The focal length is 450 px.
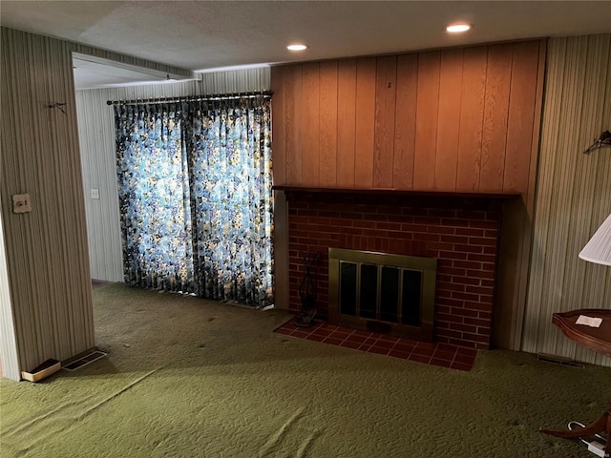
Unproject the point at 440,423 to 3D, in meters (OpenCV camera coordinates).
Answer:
(0.74, 1.07, 2.47)

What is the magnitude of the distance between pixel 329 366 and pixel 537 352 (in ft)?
5.09

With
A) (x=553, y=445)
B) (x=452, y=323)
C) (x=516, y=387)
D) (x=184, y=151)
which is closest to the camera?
(x=553, y=445)

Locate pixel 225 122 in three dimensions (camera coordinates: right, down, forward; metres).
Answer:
(-0.74, -0.98, 4.14)

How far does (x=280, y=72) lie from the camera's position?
12.7ft

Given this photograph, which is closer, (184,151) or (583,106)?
(583,106)

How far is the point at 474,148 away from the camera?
3262 mm

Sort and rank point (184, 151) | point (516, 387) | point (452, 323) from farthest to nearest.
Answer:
point (184, 151), point (452, 323), point (516, 387)

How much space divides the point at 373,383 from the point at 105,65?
3073mm

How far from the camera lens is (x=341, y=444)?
229 cm

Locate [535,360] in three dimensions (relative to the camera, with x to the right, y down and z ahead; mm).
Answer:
(1643, 939, 3205)

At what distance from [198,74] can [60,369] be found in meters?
2.76

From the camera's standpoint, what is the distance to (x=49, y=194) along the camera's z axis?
2.97m

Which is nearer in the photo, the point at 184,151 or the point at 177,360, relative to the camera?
the point at 177,360

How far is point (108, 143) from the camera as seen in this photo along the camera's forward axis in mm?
4832

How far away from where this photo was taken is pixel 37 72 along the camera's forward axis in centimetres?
284

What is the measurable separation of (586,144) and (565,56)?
596 millimetres

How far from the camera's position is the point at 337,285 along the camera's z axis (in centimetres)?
384

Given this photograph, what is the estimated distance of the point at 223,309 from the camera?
4238mm

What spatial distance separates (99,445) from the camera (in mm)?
2281

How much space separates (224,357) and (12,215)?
1661mm

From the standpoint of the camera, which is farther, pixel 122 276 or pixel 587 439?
pixel 122 276

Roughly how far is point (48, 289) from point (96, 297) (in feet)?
5.48
